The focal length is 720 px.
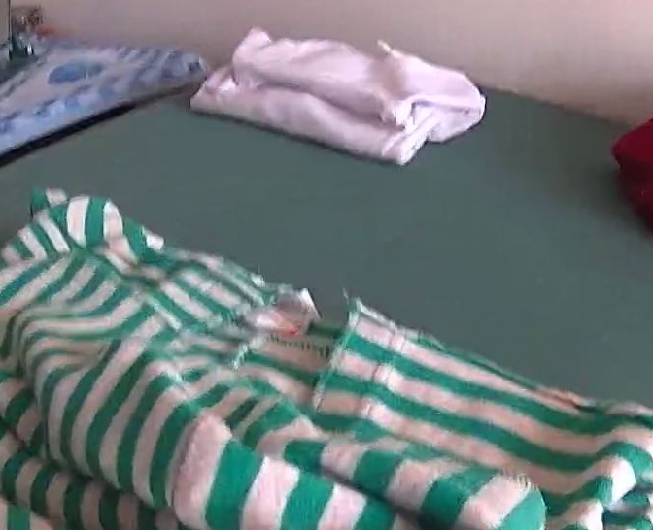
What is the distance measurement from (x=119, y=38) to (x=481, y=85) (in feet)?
1.993

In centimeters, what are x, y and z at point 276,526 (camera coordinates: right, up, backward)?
(-1.1, -5.4, -14.5)

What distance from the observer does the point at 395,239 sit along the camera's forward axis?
1.504ft

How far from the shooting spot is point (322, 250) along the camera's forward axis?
0.445 meters

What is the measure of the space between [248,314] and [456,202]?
0.857 feet

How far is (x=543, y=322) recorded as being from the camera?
0.379m

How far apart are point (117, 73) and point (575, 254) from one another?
24.62 inches

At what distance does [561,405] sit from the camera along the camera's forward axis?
0.778 ft

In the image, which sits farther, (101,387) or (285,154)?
(285,154)

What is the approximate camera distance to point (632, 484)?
0.202m

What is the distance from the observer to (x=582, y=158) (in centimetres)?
59.1

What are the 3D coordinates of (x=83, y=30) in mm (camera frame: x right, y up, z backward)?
(-405, 401, -1119)

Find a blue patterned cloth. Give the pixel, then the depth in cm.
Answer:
(6, 111), 75.0 cm

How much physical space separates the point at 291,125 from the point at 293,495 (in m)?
0.493

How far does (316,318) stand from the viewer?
28.7cm

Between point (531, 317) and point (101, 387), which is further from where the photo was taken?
point (531, 317)

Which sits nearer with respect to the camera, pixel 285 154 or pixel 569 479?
pixel 569 479

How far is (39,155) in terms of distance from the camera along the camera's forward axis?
1.962 ft
